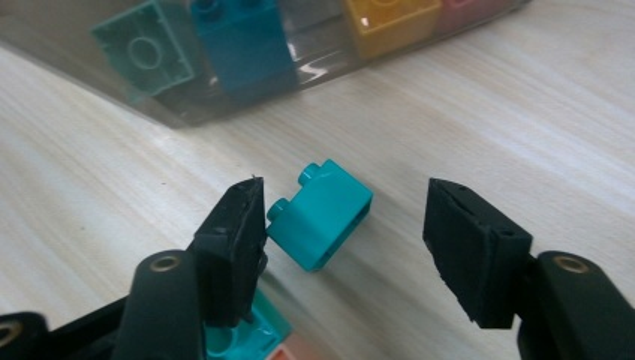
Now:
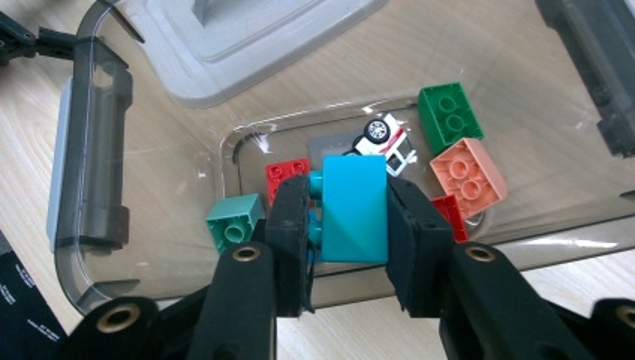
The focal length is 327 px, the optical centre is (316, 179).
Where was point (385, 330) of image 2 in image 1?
[412, 162]
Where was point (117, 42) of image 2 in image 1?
out of view
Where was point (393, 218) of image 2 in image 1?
on the gripper
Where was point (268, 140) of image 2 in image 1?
out of view
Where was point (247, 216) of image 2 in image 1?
[159, 17]
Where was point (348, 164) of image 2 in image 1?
moved
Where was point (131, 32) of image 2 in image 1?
out of view
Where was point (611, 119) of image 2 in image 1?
out of view
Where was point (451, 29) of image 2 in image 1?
out of view
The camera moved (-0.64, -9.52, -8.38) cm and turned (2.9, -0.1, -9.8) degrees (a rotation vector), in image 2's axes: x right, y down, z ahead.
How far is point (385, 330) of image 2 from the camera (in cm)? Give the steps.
In image 1: (412, 162)
Lens distortion: small
With the camera's turn undone = (412, 162) rotated by (-2.9, 0.1, 9.8) degrees = (413, 195)
Shift in y = 195 - 330 = -135 px
Pixels from centre = 195 - 179 = 16 px
Depth = (focal length * move down - pixels from centre * move ahead) / shift = (327 * (-9.52) - 16 * (-8.38)) / (-135) = (-3113.04 - (-134.08)) / (-135) = -2978.96 / (-135) = 22.1 cm
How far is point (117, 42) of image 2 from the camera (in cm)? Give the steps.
In image 1: out of view, so can't triangulate
Depth: about 16.2 cm
